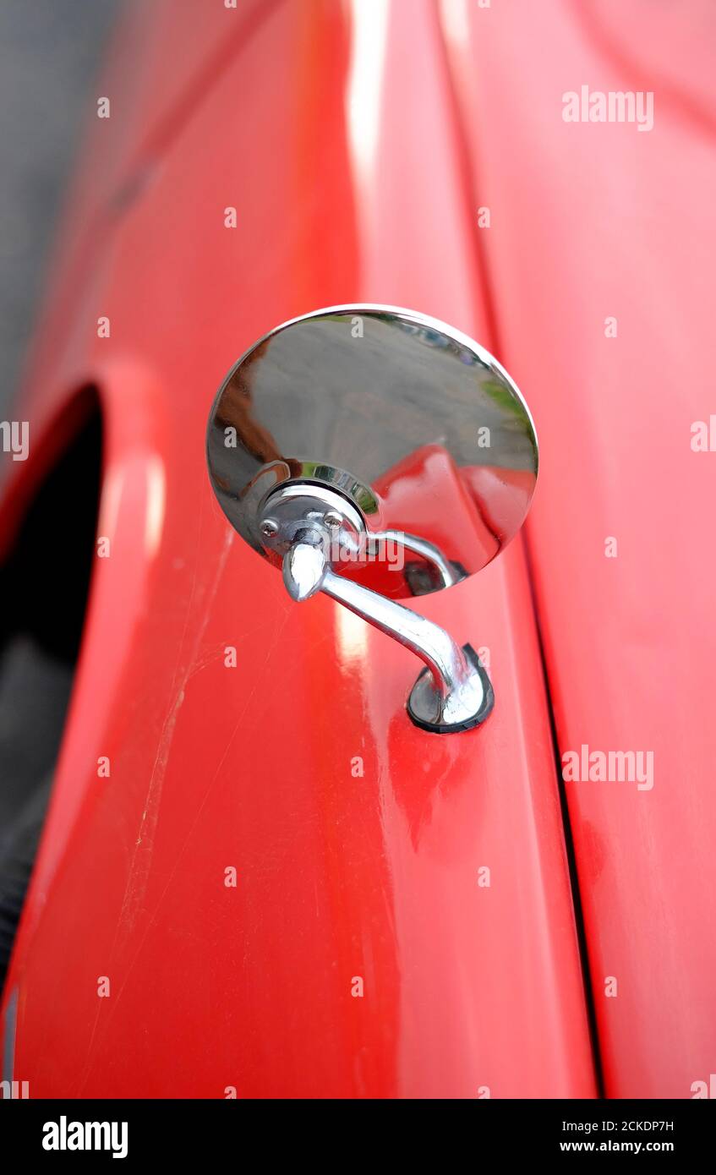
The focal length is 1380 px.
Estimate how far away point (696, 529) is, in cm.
53.1
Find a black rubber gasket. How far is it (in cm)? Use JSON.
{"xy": [469, 720], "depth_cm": 45.3}
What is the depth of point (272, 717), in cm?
48.8
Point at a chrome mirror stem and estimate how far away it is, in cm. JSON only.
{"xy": [313, 572], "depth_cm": 38.4}
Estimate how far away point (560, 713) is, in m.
0.488
